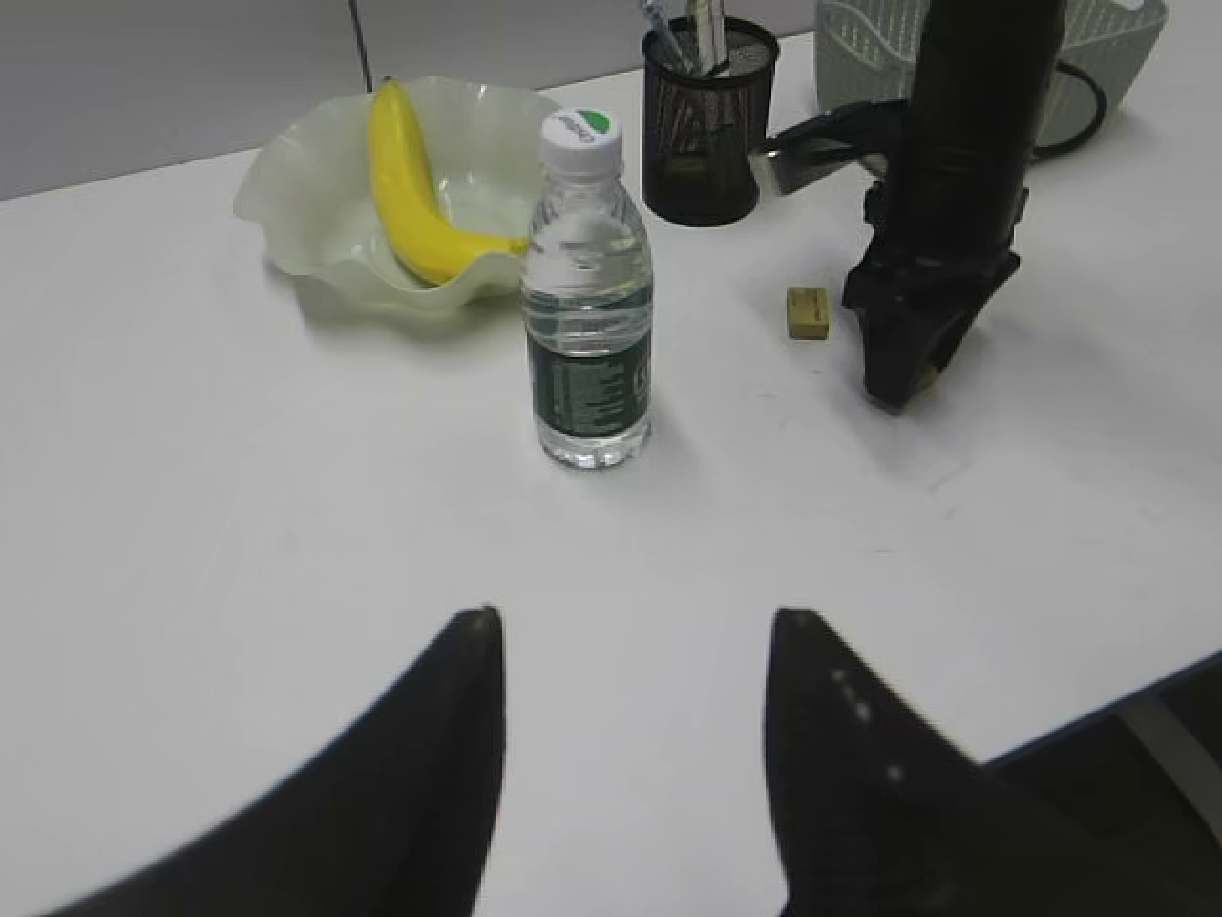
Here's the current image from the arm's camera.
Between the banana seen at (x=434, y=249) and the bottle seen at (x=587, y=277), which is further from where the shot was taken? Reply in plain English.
When the bottle seen at (x=587, y=277) and the banana seen at (x=434, y=249) are compared by camera distance, the farther is the banana.
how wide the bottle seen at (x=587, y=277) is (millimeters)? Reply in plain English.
To grasp the bottle seen at (x=587, y=277), the gripper must open about 53 millimeters.
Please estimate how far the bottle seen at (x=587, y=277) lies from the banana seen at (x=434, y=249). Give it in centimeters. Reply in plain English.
Measured in 3D, the distance from the bottle seen at (x=587, y=277) to the banana seen at (x=434, y=249) is 18.8 centimeters.
